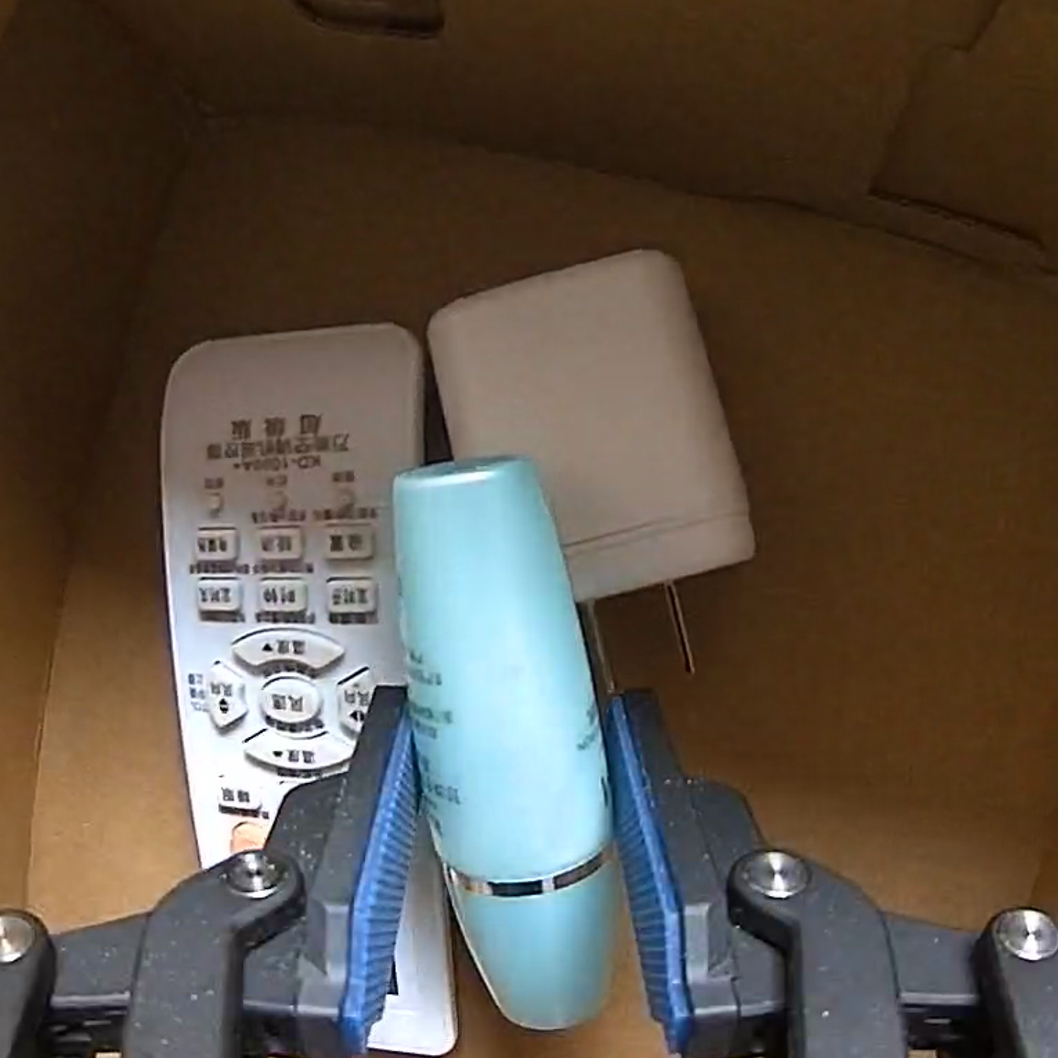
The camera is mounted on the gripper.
When you look at this picture and think about how far things are from the camera, which would you say is nearer, the teal bottle at 497,711 or the white charger plug at 592,404? The nearer one is the teal bottle.
Is the breadth of the teal bottle at 497,711 smaller than 4.6 cm? True or false? true
depth from camera for the grey remote control at 277,556 It's about 13.4 cm away.
